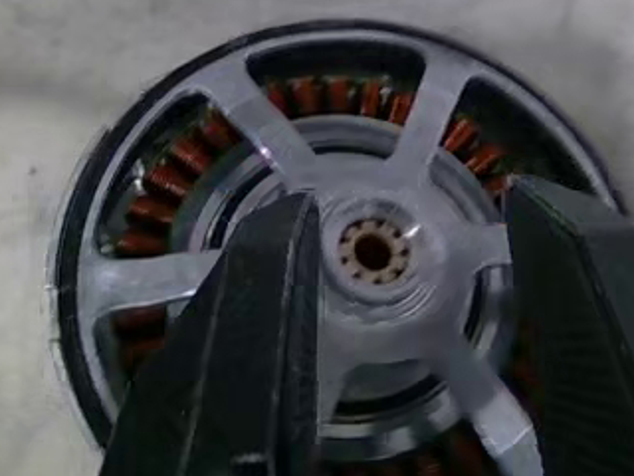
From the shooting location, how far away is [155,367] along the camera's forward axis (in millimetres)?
69

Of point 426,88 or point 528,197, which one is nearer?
point 528,197

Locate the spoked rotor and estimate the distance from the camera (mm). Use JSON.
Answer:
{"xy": [351, 278], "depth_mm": 116}

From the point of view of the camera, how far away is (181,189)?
127 mm

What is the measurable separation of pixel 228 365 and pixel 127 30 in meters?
0.121

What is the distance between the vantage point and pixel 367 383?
11.8cm

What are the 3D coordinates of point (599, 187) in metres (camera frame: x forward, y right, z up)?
(0.132, 0.048, 0.009)

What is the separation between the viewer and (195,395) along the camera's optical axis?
2.59 inches

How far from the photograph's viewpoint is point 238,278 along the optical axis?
0.253ft

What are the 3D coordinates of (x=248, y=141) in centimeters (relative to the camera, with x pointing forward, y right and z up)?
(12.6, -1.1, 1.5)

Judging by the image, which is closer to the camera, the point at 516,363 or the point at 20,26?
the point at 516,363

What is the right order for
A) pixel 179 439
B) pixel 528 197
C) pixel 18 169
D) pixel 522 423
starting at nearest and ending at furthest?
pixel 179 439 → pixel 528 197 → pixel 522 423 → pixel 18 169

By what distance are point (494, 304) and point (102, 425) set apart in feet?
0.194

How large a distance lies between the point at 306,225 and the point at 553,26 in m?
0.119

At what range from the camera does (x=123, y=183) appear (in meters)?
0.127

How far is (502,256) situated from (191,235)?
0.157 feet

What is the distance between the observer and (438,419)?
11.7cm

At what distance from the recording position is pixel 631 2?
0.186m
